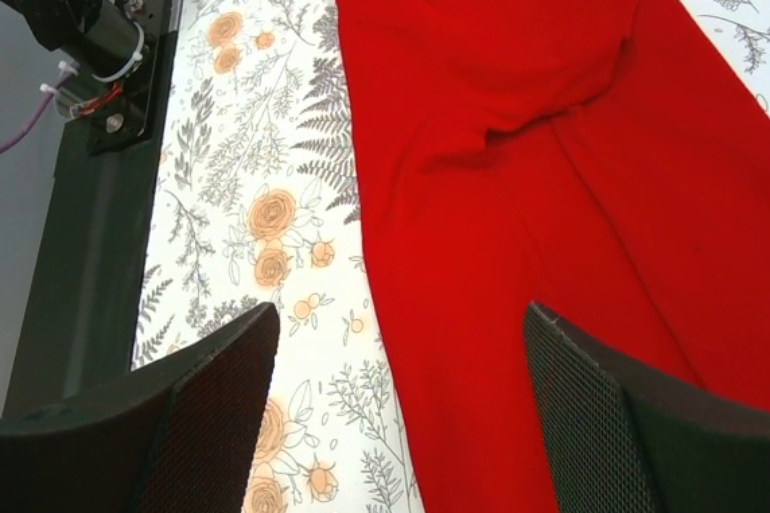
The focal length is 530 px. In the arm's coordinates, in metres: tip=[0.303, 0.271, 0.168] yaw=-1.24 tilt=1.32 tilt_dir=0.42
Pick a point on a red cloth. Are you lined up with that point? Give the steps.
Red cloth: at (563, 152)
Spot straight below the gripper: (495, 394)
Gap right in the picture: about 0.050 m
Gap up in the picture: about 0.136 m
Picture right, in the arm's axes = (cos(yaw), sin(yaw)) = (cos(-1.24), sin(-1.24)) = (0.325, -0.946)
Picture up, in the arm's axes = (-sin(yaw), cos(yaw)) = (0.946, 0.325)
Move = gap right * picture right + gap up * picture up = 0.050 * (0.325, -0.946) + 0.136 * (0.946, 0.325) = (0.145, -0.003) m
Goal = tip + move = (0.303, 0.271) + (0.145, -0.003) = (0.448, 0.268) m
Length of the move = sqrt(0.145^2 + (-0.003)^2) = 0.145 m
Lined up (within 0.02 m)? 0.145 >= 0.02, so no
